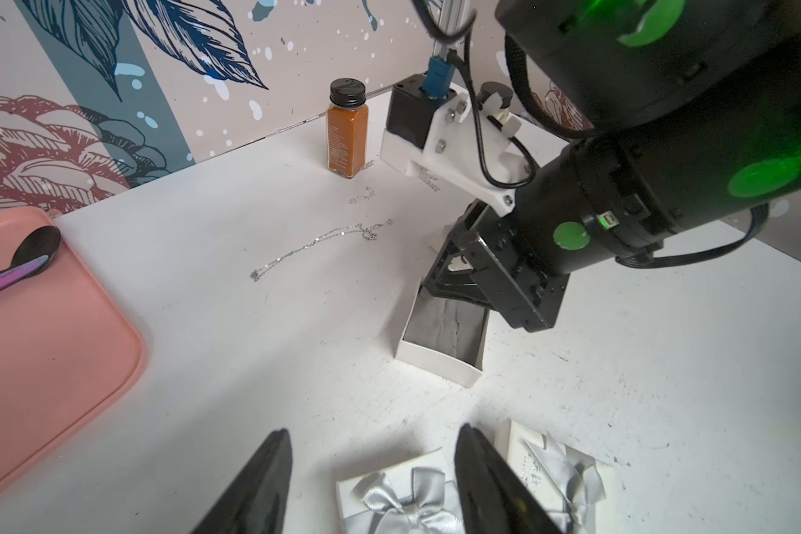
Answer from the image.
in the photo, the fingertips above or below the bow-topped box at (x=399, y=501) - Above.
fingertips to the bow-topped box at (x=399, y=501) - 128 mm.
